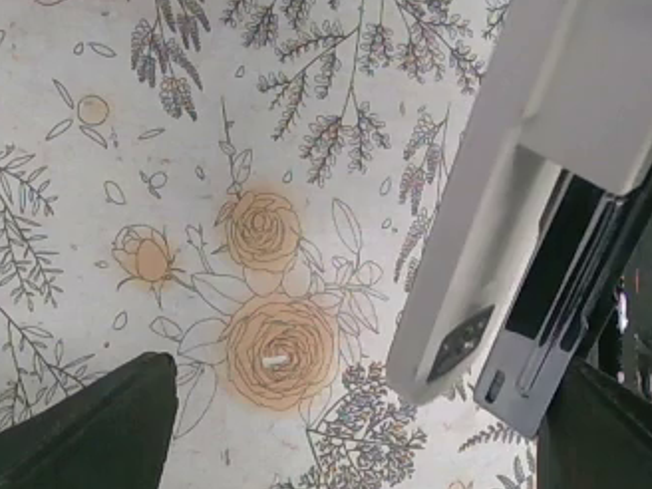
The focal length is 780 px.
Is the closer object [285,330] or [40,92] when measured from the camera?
[40,92]

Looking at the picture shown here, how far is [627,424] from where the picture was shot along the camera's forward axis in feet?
0.33

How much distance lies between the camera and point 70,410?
11.3cm

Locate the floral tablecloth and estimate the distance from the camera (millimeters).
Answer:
[32, 181], 236 millimeters

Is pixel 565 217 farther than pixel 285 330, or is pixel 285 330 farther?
pixel 285 330

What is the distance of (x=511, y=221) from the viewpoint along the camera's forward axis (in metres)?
0.12

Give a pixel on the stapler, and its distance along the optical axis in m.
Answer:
(589, 82), 0.107 m

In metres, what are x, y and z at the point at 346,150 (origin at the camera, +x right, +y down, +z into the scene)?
(0.008, -0.033, 0.273)

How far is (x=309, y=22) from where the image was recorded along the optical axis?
0.27 m

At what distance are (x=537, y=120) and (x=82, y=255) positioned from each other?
0.551 feet

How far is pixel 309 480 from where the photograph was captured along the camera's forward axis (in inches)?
10.59

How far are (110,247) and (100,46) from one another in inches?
2.42

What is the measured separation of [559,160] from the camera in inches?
4.42

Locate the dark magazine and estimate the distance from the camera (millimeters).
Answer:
(549,311), 134 millimeters

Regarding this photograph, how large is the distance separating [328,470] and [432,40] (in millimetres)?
160

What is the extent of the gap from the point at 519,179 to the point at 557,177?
12 mm

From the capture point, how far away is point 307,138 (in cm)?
26.8

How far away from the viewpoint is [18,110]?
234 mm

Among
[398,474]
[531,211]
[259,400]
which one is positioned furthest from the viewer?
[398,474]

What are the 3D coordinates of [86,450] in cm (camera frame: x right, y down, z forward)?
(-3.2, 2.8, 10.6)
